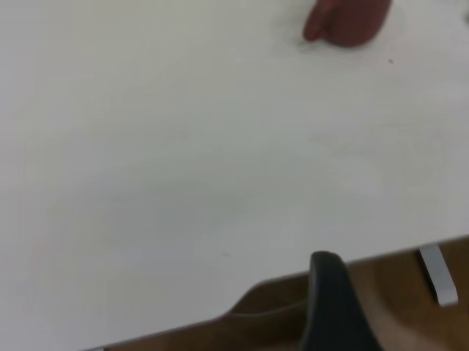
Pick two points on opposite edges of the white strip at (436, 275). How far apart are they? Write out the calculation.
Real size ≈ 5.7 cm
Edges: (430, 278), (448, 271)
Apparent size = √((448 - 430)² + (278 - 271)²) = 19 px
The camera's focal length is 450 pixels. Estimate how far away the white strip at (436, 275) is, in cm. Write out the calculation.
Depth = focal length × real size / apparent size = 450 × 5.7 / 19 = 135.0 cm
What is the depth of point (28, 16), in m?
0.59
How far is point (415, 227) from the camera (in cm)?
50.5
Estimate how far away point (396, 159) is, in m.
0.54
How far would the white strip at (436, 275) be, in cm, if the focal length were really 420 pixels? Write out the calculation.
Depth = focal length × real size / apparent size = 420 × 5.7 / 19 = 126.0 cm
